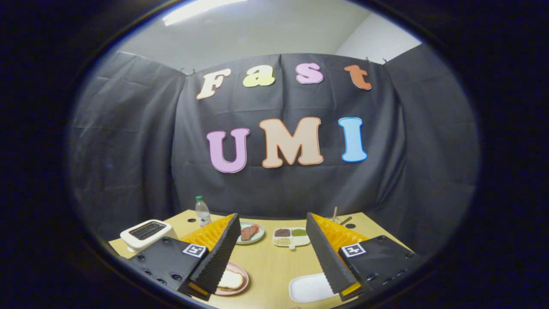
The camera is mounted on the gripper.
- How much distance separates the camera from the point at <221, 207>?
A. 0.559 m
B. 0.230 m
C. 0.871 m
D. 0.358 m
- C. 0.871 m
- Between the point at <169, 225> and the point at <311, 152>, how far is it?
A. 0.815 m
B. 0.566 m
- A. 0.815 m
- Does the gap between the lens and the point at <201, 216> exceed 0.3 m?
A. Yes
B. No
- A. Yes
